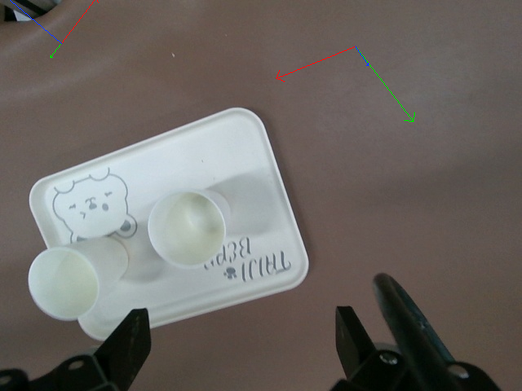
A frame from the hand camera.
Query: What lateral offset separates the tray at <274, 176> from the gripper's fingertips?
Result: The left/right displacement of the tray at <274, 176> relative to the tool tip is 2.6 centimeters to the right.
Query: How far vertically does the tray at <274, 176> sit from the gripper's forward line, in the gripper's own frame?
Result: From the hand camera's perspective, the tray at <274, 176> is offset from the gripper centerline by 5.9 centimeters up.
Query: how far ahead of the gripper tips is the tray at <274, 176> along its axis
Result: Ignoring sideways offset, the tray at <274, 176> is ahead of the fingertips along the gripper's axis by 21.4 centimeters.
